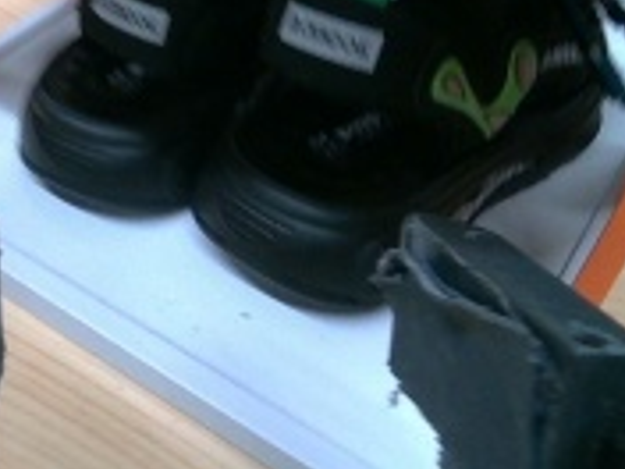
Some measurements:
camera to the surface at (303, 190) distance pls Around 214 mm.
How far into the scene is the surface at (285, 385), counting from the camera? About 208 mm.
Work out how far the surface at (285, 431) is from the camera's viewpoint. 198 mm from the camera.
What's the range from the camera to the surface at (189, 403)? That's 206 mm.
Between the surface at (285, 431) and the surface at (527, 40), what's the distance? Approximately 128 mm.
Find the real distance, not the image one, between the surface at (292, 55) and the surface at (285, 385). It's about 86 mm.
